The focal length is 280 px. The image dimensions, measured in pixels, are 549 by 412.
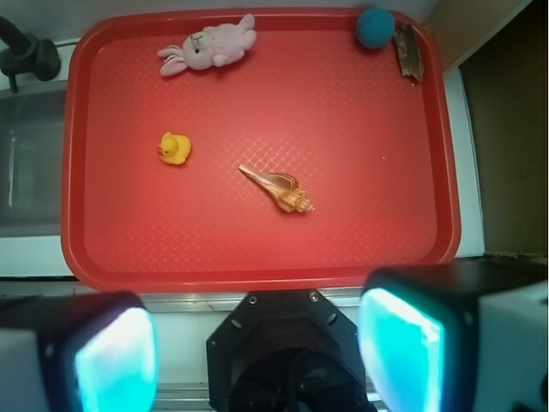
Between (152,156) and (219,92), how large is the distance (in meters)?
0.101

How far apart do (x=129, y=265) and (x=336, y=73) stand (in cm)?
30.8

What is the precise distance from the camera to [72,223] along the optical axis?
280 millimetres

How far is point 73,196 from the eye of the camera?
282 mm

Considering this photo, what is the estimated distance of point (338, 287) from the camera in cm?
28.5

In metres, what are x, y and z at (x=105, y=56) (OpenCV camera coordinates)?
(-0.176, -0.175, 0.307)

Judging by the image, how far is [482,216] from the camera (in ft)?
1.015

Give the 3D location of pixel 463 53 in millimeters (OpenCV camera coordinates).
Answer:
(214, -165, 276)

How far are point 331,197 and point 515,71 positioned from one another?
220 mm

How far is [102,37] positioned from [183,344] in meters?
0.347

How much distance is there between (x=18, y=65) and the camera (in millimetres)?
277

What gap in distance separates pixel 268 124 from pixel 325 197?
0.331ft

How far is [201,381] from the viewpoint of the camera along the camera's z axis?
28.2 cm

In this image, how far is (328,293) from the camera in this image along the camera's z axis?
0.948 feet

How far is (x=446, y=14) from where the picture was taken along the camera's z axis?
0.935 ft

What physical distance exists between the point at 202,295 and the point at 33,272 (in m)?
0.184

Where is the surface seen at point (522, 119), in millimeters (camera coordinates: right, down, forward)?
(254, -87, 247)

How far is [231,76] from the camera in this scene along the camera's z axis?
12.20 inches

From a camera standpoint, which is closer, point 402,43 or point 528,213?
point 528,213
